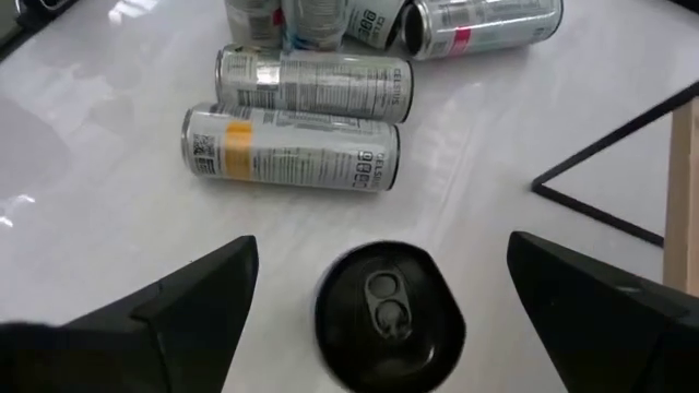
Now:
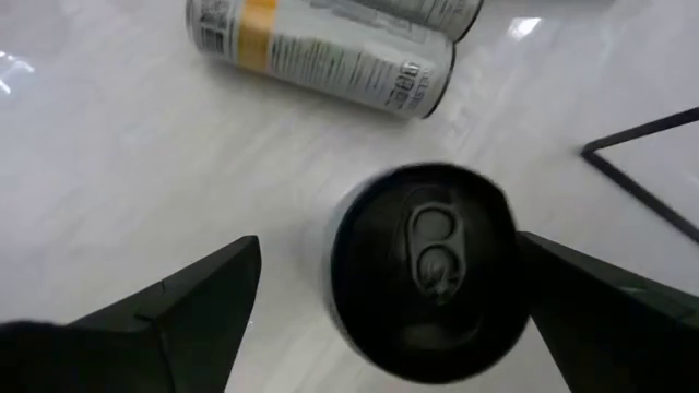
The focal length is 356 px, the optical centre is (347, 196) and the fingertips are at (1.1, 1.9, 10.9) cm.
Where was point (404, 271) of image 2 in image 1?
[367, 322]
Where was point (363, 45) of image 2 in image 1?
[324, 145]
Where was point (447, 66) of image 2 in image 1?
[394, 147]
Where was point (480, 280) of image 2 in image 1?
[427, 322]
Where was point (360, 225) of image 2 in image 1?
[333, 300]
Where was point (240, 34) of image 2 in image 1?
[226, 156]
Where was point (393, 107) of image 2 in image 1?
[360, 186]
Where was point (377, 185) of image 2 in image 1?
[339, 264]
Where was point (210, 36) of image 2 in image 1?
[202, 163]
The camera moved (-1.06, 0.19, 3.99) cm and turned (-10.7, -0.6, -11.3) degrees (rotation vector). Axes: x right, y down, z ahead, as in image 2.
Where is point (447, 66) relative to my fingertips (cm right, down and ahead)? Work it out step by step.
Same point in image 1: (394, 147)
Lens distortion: small
Without the rotation = (394, 147) rotated by (10.7, 0.6, 11.3) degrees = (416, 88)
Parallax in x = 416 - 447 = -31 px
Pixels from centre = 416 - 347 = 69 px
Depth = (focal length * move right - pixels from centre * move ahead) / parallax = (356 * (-1.06) - 69 * 3.99) / (-31) = (-377.36 - 275.31) / (-31) = -652.67 / (-31) = 21.1 cm
Right of the camera = (x - centre x) * depth / focal length = (447 - 347) * 21.1 / 356 = 5.9 cm
Down from the camera = (y - centre y) * depth / focal length = (66 - 196) * 21.1 / 356 = -7.7 cm
From the fingertips = (right, down, depth) - fingertips = (5.9, -7.7, 21.1) - (1.1, 1.9, 10.9) = (4.8, -9.6, 10.2) cm
Between the fingers? no
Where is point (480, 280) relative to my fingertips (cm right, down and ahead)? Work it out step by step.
Same point in image 1: (427, 322)
Lens distortion: small
Without the rotation = (427, 322) rotated by (10.7, 0.6, 11.3) degrees = (408, 264)
Parallax in x = 408 - 480 = -72 px
Pixels from centre = 408 - 347 = 61 px
Depth = (focal length * move right - pixels from centre * move ahead) / parallax = (356 * (-1.06) - 61 * 3.99) / (-72) = (-377.36 - 243.39) / (-72) = -620.75 / (-72) = 8.6 cm
Right of the camera = (x - centre x) * depth / focal length = (480 - 347) * 8.6 / 356 = 3.2 cm
Down from the camera = (y - centre y) * depth / focal length = (280 - 196) * 8.6 / 356 = 2.0 cm
From the fingertips = (right, down, depth) - fingertips = (3.2, 2.0, 8.6) - (1.1, 1.9, 10.9) = (2.1, 0.1, -2.3) cm
Between the fingers? maybe
